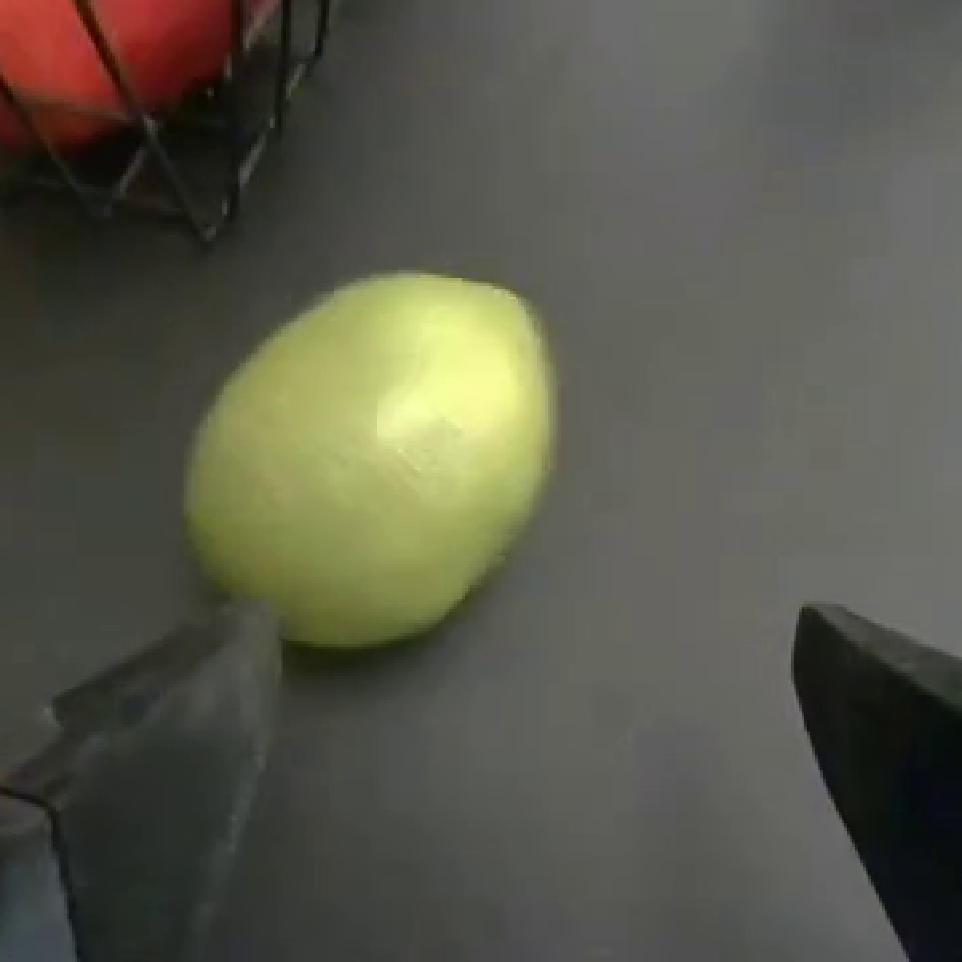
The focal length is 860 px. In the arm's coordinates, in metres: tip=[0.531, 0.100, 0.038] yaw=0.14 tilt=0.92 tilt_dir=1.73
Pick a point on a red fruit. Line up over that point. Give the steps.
Red fruit: at (54, 68)
Going straight down, the gripper lands at: (538, 715)
Error right in the image: about -0.090 m
Error up in the image: about 0.111 m
Image right, in the arm's axes = (cos(yaw), sin(yaw)) = (cos(0.14), sin(0.14)) = (0.990, 0.140)
Image up, in the arm's axes = (-sin(yaw), cos(yaw)) = (-0.140, 0.990)
Move = error right * image right + error up * image up = -0.090 * (0.990, 0.140) + 0.111 * (-0.140, 0.990) = (-0.105, 0.097) m
Goal = tip + move = (0.531, 0.100) + (-0.105, 0.097) = (0.426, 0.197) m
Distance to move = sqrt((-0.105)^2 + 0.097^2) = 0.143 m
Lined up before the move (within 0.02 m)? 0.143 >= 0.02, so no
